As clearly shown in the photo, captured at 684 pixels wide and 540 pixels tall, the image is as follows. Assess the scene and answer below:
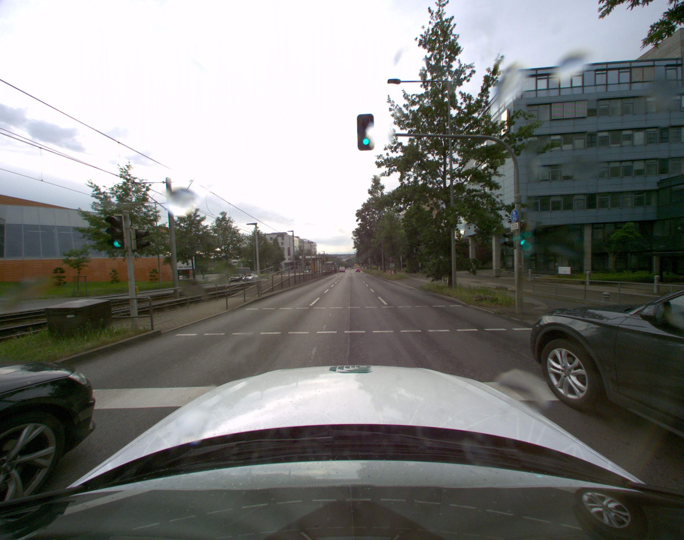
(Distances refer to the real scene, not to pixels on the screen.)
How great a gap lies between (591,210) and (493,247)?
25102 mm

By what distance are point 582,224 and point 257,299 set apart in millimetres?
35992

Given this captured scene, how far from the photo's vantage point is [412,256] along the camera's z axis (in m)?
49.3

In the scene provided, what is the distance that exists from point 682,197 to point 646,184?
4.57 meters

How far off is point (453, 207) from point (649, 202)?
38.1 m

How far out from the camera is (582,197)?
2877 centimetres

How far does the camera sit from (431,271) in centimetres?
1650

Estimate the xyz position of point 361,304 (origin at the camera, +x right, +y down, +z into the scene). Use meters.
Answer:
(0.64, 1.57, 11.28)

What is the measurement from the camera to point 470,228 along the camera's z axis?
17.8 metres

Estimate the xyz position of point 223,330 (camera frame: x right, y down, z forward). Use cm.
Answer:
(-325, 161, 676)

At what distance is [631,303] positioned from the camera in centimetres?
220

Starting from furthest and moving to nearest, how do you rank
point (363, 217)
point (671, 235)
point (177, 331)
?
point (363, 217) → point (671, 235) → point (177, 331)

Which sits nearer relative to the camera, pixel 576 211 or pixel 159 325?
pixel 159 325

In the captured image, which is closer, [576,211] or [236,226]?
[576,211]

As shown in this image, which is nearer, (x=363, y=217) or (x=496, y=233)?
(x=496, y=233)

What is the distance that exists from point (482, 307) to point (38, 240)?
7333cm

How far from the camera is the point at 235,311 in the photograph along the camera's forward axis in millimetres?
9833

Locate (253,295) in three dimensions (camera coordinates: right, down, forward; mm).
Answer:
(-5463, 1553, 15049)

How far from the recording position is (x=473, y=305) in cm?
1025

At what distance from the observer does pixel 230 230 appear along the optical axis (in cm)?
5083

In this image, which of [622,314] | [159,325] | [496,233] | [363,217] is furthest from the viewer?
[363,217]

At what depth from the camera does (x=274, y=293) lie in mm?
16086

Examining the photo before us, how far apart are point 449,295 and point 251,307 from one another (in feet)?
31.3
